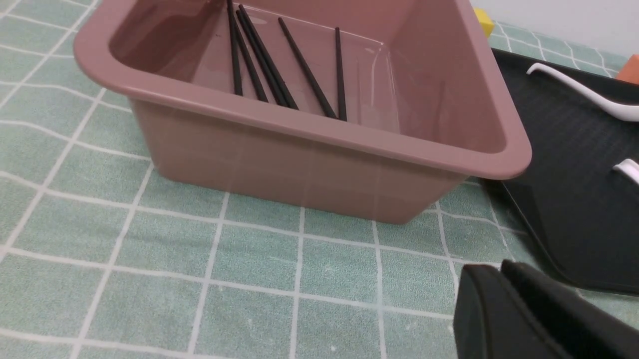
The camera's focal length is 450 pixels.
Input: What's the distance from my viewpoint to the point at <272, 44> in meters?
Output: 0.404 meters
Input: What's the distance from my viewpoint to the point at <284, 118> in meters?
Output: 0.200 meters
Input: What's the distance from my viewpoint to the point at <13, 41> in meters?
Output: 0.318 meters
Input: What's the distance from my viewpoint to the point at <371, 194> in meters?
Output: 0.260 meters
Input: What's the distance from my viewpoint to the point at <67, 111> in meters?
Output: 0.287 meters
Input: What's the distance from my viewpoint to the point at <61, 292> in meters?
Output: 0.209 meters
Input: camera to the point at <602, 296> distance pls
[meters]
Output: 0.306 meters
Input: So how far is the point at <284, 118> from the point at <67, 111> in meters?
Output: 0.169 meters
